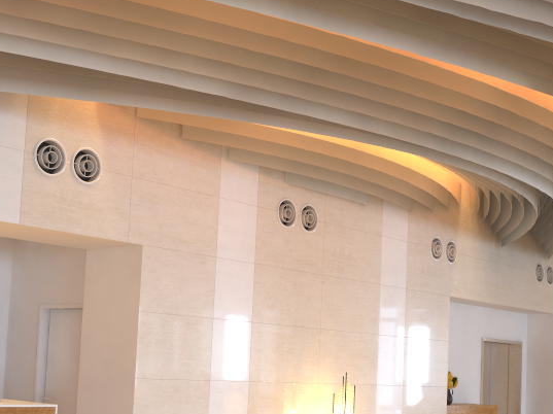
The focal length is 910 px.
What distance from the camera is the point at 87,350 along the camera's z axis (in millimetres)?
9239

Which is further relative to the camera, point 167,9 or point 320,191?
point 320,191

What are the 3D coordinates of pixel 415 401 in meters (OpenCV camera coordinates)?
(1.89, 2.64, 12.28)

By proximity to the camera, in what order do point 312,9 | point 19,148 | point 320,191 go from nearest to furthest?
point 312,9
point 19,148
point 320,191

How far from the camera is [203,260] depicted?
9.51 meters

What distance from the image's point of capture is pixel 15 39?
6.27 m

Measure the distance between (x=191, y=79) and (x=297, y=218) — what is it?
406 centimetres

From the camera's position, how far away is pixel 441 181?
39.1 ft

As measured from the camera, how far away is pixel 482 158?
891cm

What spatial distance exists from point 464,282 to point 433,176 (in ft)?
8.25

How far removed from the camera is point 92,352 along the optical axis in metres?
9.18

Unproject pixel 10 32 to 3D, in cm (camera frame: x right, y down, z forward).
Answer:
(-176, -115, 613)

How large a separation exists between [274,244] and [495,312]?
20.3ft

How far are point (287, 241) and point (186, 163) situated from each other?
1.74 m

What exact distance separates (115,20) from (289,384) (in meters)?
5.35

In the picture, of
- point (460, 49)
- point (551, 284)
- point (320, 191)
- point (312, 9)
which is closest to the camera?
point (312, 9)

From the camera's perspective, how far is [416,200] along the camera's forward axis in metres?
12.2

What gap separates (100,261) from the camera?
931 centimetres

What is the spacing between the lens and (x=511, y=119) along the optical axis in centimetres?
851

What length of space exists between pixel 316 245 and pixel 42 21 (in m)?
5.50

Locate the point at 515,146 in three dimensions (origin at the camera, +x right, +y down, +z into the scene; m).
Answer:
(2.28, -0.57, 8.83)

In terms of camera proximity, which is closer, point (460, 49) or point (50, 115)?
point (460, 49)

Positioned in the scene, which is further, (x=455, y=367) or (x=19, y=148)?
(x=455, y=367)
